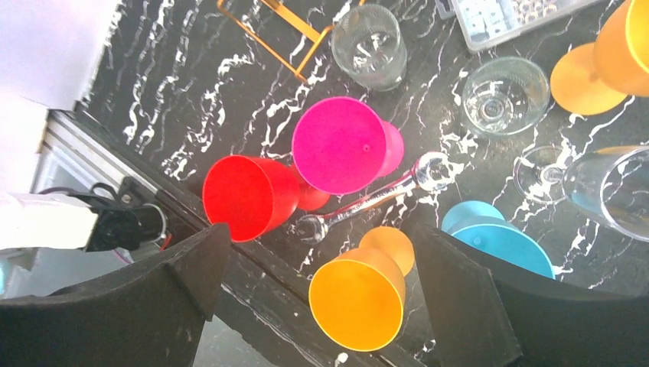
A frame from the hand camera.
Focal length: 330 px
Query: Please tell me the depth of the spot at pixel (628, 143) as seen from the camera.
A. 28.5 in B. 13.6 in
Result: B.
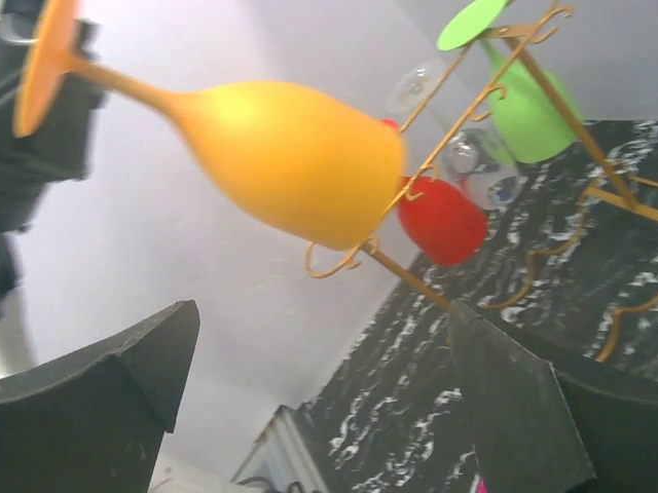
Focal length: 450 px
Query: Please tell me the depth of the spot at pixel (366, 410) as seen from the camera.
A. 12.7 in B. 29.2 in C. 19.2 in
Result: B.
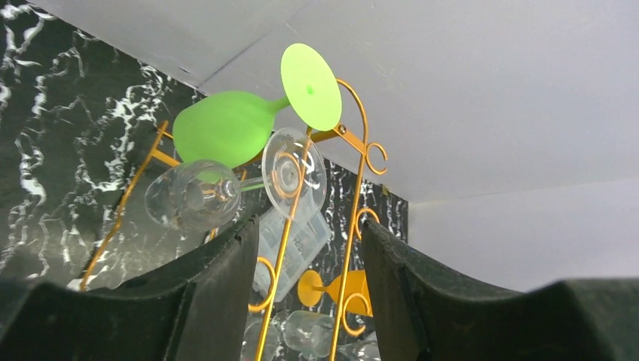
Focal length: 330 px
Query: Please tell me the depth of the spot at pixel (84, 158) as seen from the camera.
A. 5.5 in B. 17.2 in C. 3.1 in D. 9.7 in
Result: B.
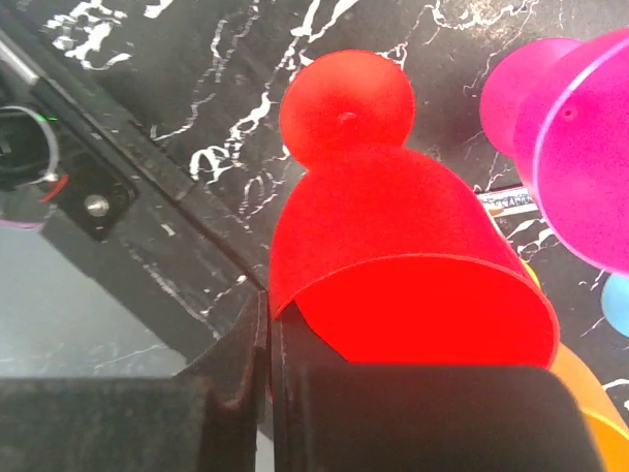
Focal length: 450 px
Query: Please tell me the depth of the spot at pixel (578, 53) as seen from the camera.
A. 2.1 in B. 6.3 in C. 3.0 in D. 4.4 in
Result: B.
